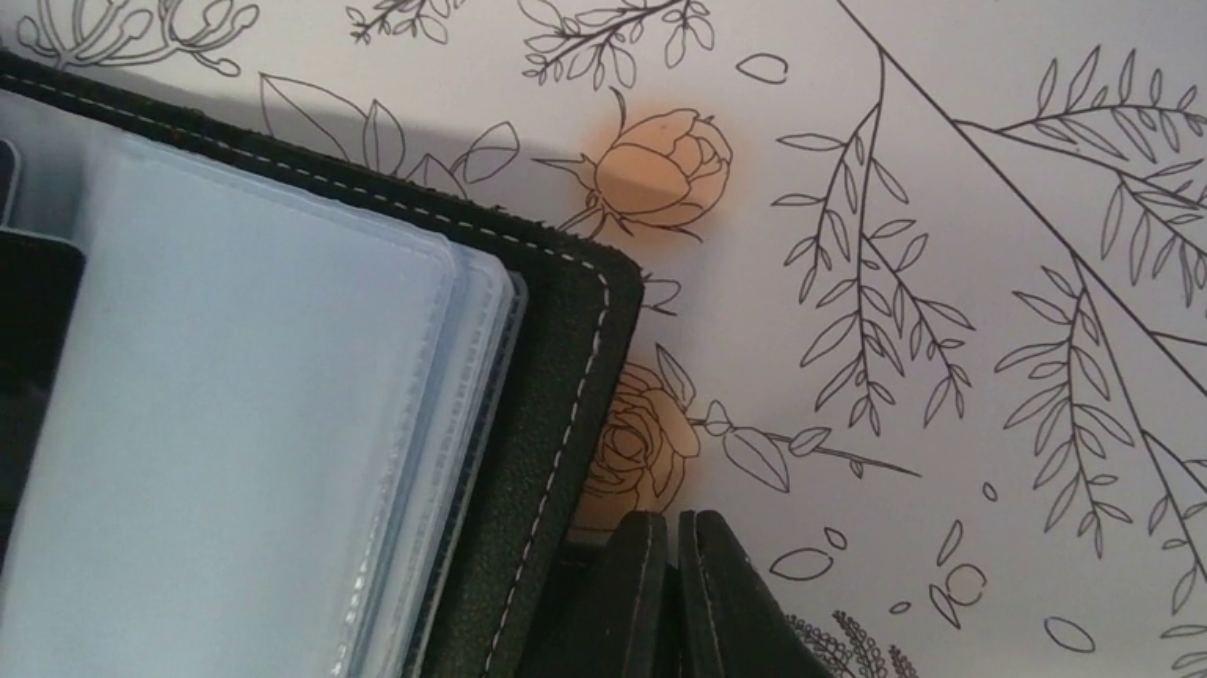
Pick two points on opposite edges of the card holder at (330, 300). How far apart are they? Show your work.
True span ≈ 7.5 cm
Edge pixels: (61, 365), (620, 365)
Apparent span = 620 - 61 = 559 px
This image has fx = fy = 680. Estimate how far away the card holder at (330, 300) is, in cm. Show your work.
Depth = focal length · true span / apparent span = 680 · 7.5 / 559 = 9.1 cm
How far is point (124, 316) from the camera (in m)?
0.088
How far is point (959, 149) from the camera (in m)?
0.092
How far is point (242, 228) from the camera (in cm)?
8.4
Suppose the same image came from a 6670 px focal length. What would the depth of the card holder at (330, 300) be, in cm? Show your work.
Depth = focal length · true span / apparent span = 6670 · 7.5 / 559 = 89.5 cm
